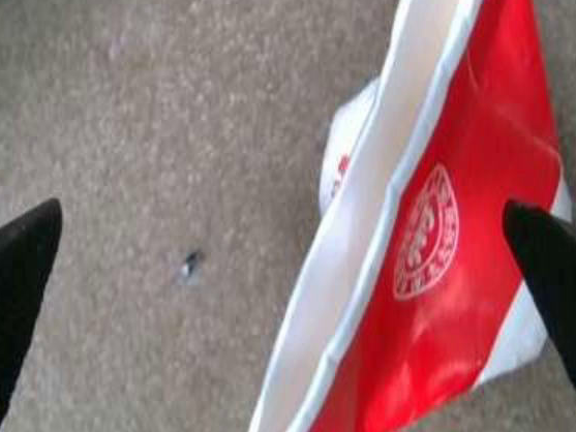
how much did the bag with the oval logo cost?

i can't tell the price from a photo.

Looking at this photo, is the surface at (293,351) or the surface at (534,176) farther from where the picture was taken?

The surface at (534,176)

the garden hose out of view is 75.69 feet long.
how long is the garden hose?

75.69 feet

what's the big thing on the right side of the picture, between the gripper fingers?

it looks like a crumpled red and white bag or wrapper with a logo on it.

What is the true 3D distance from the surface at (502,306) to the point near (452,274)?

21 mm

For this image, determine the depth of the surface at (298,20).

223 mm

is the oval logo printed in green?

no, it's white.

